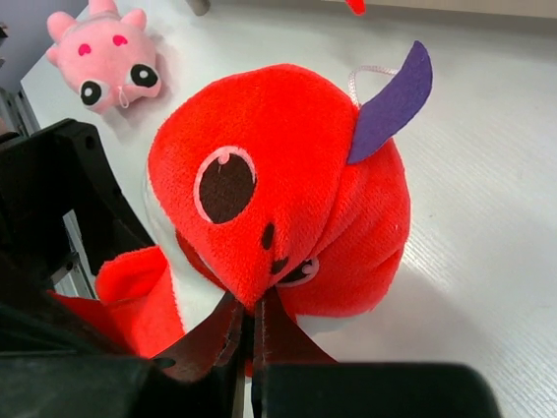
1. What sign is the purple tag at column 394, row 107's horizontal offset from centre if leftward counts as positive, negative or positive?
negative
2. From the camera's perspective, should a hand pushing the pink toy at column 104, row 54 sideways away from the gripper start on its right or left side?
right
3. Is the pixel column number of the purple tag at column 394, row 107 higher than that of the image's centre column?
yes
